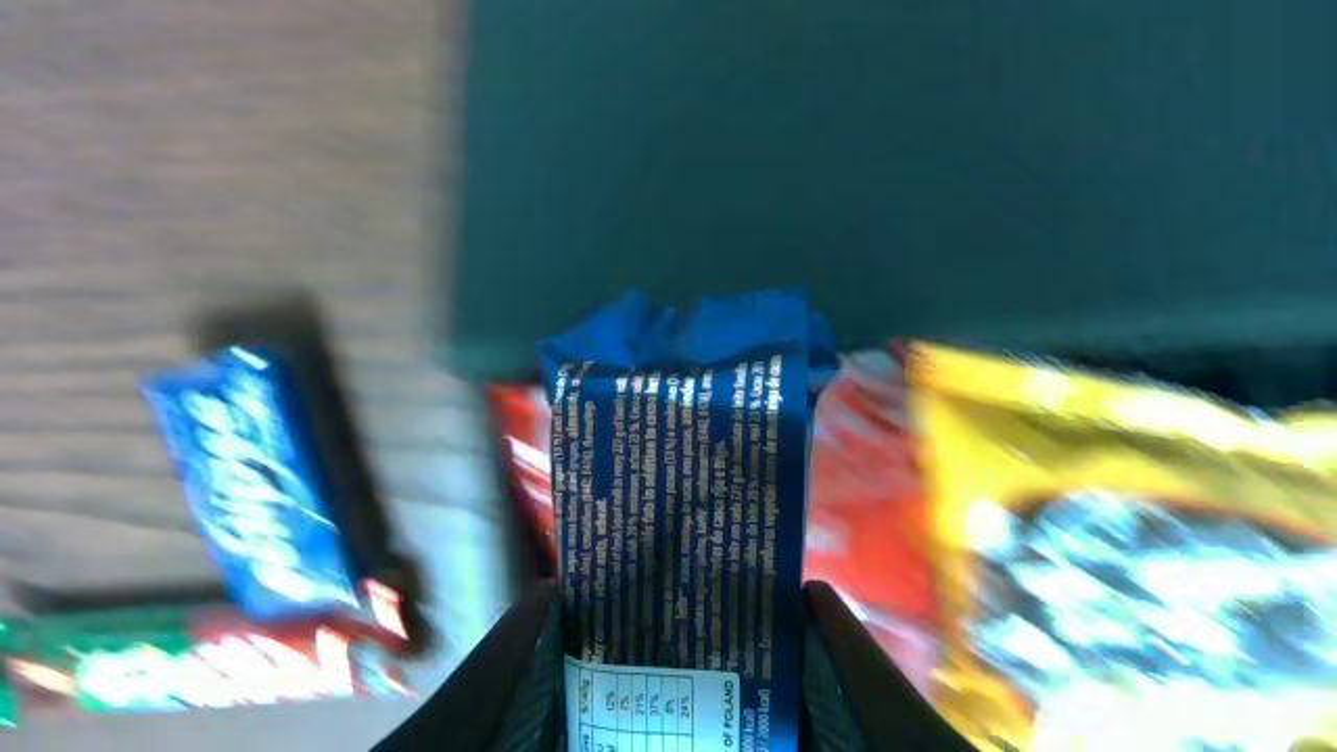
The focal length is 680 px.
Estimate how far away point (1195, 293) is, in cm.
10.7
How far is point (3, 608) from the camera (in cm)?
22.6
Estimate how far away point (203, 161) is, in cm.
19.1
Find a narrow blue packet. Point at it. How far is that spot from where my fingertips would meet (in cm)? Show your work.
Where the fingertips would meet: pixel (667, 617), depth ~ 9.5 cm
Narrow blue packet: pixel (684, 387), depth ~ 8.2 cm
Ahead = object depth - fingertip depth = 8.2 - 9.5 = -1.3 cm
Right of the fingertips ~ 0.2 cm
Down from the fingertips ~ -3.2 cm
Total distance = sqrt(ahead**2 + right**2 + down**2) = sqrt((-1.3)**2 + 0.2**2 + (-3.2)**2) = 3.5 cm
